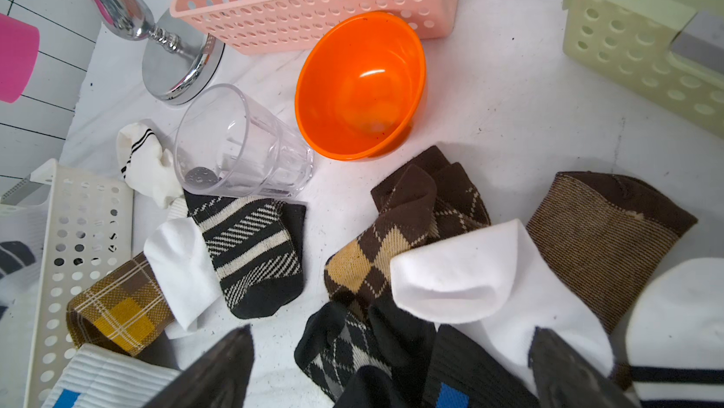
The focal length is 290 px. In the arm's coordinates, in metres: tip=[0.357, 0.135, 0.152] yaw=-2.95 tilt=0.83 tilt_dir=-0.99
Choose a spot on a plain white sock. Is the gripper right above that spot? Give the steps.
Plain white sock: pixel (478, 279)
Spot straight below the gripper: (442, 316)
Error right in the image ~ 0.019 m
Error up in the image ~ 0.018 m
Image right, in the arm's axes = (cos(yaw), sin(yaw)) = (cos(-2.95), sin(-2.95)) = (-0.982, -0.190)
Image up, in the arm's axes = (-sin(yaw), cos(yaw)) = (0.190, -0.982)
Move = error right * image right + error up * image up = 0.019 * (-0.982, -0.190) + 0.018 * (0.190, -0.982) = (-0.015, -0.021) m
Target = tip + move = (0.357, 0.135) + (-0.015, -0.021) = (0.342, 0.114) m
Distance to move = sqrt((-0.015)**2 + (-0.021)**2) = 0.026 m
Lined up (within 0.02 m)? 0.026 >= 0.02, so no
